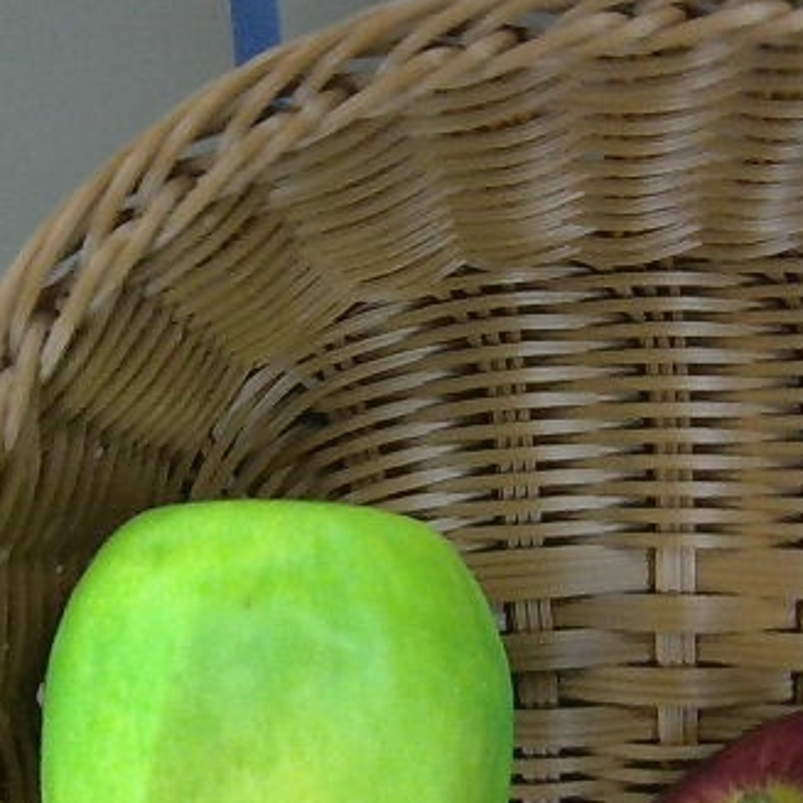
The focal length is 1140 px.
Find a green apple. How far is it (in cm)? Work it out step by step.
Location: (278, 693)
Edges: (44, 713), (513, 731)
Span in pixels = sqrt((513 - 44)^2 + (731 - 713)^2) = 469 px
Physical span: about 7.9 cm
Depth = focal length * physical span / span in pixels = 1140 * 7.9 / 469 = 19.2 cm
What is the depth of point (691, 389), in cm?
23.9
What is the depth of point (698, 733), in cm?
24.8
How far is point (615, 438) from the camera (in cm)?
23.8
